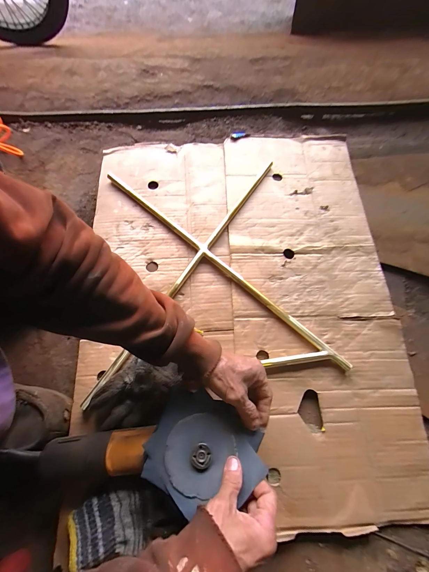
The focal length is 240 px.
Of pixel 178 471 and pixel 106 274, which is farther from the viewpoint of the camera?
pixel 178 471

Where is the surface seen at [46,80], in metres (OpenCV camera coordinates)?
(-0.529, -0.646, 0.748)

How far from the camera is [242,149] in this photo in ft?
2.08

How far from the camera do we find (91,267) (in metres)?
0.27

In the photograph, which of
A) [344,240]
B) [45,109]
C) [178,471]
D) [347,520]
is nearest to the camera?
[178,471]

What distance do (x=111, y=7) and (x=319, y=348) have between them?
1695 millimetres

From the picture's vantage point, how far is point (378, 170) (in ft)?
2.00

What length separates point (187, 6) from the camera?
113.6 centimetres

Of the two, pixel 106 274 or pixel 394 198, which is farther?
pixel 394 198

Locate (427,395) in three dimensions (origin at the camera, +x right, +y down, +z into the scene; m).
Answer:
(0.394, 0.203, 0.439)

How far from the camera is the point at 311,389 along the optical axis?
17.28 inches

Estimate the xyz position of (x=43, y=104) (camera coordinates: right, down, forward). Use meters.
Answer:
(-0.521, -0.553, 0.724)

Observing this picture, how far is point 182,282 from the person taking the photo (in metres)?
0.51

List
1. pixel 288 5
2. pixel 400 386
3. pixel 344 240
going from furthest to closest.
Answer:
pixel 288 5
pixel 344 240
pixel 400 386

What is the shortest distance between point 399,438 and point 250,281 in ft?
1.23

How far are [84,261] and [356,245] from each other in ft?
1.80

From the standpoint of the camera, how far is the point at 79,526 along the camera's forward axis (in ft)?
1.10

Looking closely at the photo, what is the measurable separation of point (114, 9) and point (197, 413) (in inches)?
67.12

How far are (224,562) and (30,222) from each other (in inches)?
14.71

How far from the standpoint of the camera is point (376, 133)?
27.67 inches

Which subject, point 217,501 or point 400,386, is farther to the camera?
point 400,386

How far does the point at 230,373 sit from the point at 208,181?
18.71 inches

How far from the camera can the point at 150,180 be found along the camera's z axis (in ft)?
1.92
